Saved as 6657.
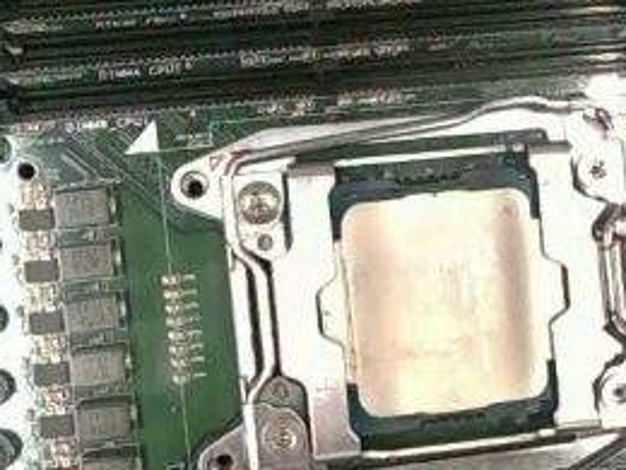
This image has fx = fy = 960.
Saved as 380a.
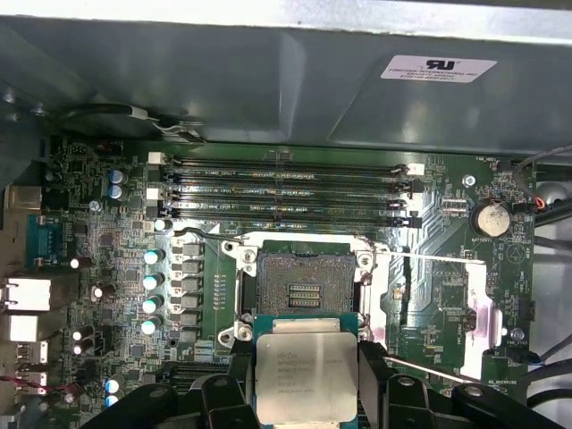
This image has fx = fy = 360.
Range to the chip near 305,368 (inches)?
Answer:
5.9
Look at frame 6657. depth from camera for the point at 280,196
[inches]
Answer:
7.6
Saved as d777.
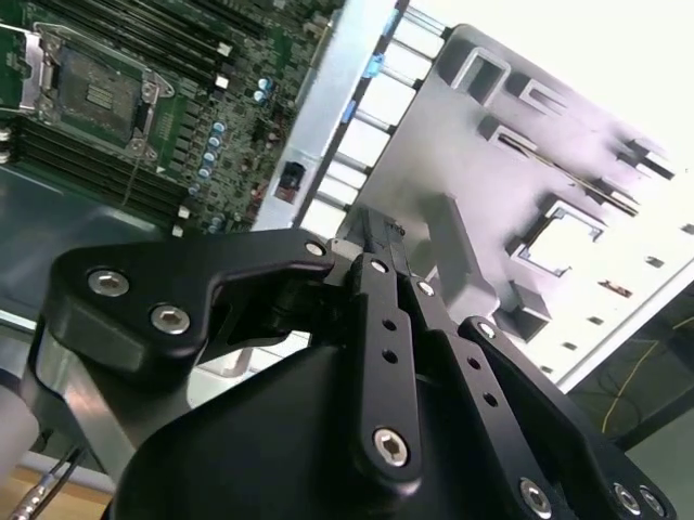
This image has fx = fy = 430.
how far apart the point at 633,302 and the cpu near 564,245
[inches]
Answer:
4.9
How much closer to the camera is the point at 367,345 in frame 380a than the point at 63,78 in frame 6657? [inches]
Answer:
1.8
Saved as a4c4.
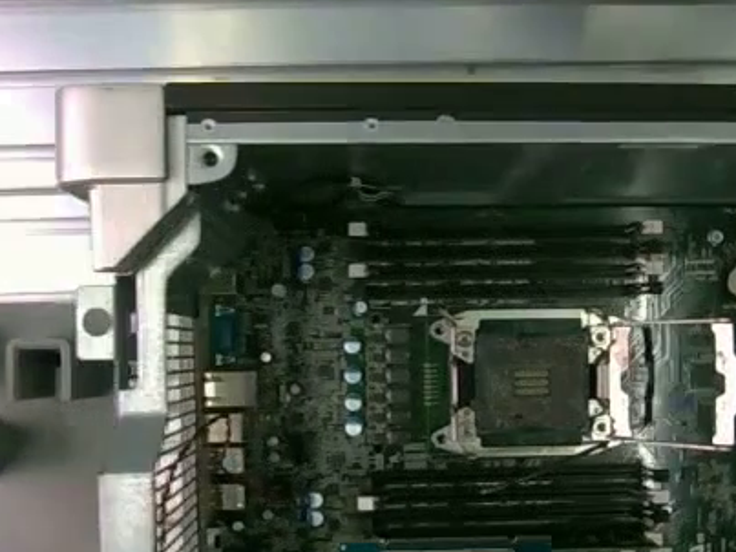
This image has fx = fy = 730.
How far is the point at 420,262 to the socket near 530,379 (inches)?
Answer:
3.3
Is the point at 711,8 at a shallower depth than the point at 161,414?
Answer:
no
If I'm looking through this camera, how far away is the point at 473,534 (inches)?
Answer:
14.2
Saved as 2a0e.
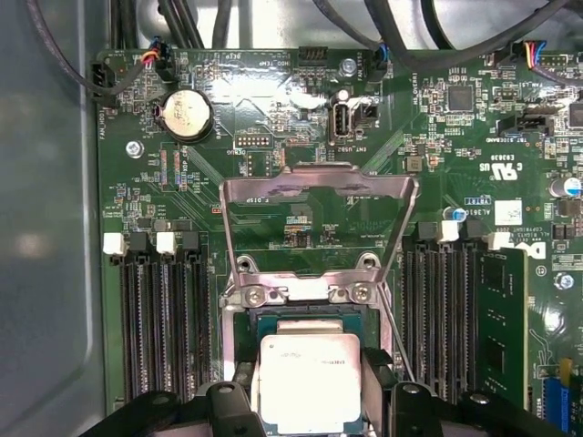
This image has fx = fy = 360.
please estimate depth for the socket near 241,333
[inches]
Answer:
6.4
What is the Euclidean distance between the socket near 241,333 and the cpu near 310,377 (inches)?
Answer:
1.4
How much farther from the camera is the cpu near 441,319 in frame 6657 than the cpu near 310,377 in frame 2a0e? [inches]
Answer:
1.6
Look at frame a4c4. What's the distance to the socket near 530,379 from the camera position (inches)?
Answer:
14.5
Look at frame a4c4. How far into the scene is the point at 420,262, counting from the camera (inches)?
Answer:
14.8
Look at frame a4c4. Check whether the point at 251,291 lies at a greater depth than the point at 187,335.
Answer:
yes
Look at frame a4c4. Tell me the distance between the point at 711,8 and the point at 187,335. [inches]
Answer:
13.2
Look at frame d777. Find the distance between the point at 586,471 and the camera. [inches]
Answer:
3.3
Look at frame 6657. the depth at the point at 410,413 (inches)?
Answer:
7.6
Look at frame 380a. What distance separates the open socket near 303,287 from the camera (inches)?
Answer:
8.5
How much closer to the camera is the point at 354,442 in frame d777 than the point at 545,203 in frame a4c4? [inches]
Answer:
12.3
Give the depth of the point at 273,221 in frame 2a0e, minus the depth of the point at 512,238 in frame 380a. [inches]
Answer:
-2.4
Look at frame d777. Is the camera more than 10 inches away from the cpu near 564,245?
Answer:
yes
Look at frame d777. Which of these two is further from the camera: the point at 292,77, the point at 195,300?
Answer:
point at 292,77
